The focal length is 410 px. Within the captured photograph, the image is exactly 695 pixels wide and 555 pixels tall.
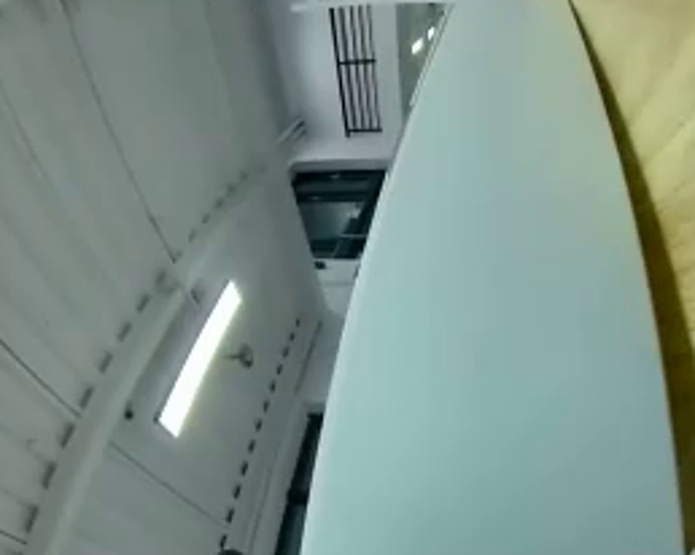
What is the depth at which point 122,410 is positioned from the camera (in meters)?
2.438

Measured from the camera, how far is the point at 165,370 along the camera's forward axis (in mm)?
2741

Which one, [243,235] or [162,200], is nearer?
[162,200]

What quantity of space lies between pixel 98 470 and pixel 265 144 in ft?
9.729

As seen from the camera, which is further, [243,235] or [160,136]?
[243,235]

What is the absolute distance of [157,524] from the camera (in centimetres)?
249.3

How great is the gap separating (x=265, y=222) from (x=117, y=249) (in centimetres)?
160.7

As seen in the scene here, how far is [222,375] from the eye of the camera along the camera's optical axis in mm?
3359

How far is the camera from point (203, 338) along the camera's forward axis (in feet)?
9.646

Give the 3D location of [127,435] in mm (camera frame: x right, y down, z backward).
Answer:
(-1376, 855, -2386)

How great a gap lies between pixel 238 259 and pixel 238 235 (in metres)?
0.224

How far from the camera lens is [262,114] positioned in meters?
3.991

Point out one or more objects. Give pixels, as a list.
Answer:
- folder (494, 402)

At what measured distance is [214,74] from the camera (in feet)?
11.001

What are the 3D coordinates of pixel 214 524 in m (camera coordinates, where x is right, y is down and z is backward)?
(-1.181, 1.866, -2.988)

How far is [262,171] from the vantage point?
4011 mm

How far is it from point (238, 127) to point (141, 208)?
4.149 feet
